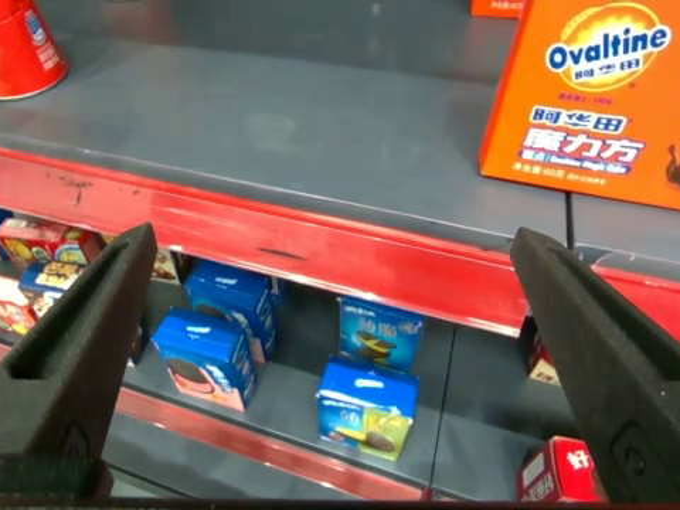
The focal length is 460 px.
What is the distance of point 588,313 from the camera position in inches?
3.75

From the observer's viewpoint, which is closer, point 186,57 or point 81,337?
point 81,337

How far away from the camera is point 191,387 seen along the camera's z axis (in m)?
0.554

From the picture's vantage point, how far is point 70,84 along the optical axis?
319 millimetres

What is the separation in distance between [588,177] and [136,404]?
1.872ft

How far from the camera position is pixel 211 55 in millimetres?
341

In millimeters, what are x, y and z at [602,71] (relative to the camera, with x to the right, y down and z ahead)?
(108, -76, 202)

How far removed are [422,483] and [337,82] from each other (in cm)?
44.3

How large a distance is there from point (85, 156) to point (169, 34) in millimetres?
150

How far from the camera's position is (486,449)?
0.556 metres

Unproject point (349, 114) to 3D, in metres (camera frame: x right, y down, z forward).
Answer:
(0.005, -0.088, 0.293)

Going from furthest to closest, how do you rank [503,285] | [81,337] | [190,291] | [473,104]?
[190,291], [473,104], [503,285], [81,337]

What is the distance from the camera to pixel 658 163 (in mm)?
221

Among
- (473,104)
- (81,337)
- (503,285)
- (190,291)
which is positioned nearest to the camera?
(81,337)

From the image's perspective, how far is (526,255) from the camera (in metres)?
0.121

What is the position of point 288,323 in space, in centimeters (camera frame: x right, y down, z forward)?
(-7.5, 9.7, 65.7)

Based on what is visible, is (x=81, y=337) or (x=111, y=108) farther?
(x=111, y=108)

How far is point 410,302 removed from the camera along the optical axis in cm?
25.1

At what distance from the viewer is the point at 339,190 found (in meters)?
0.250

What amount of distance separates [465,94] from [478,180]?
0.271 feet

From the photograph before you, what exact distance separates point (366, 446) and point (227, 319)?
0.717 ft

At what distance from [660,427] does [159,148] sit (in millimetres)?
269

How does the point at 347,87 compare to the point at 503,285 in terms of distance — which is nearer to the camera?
the point at 503,285
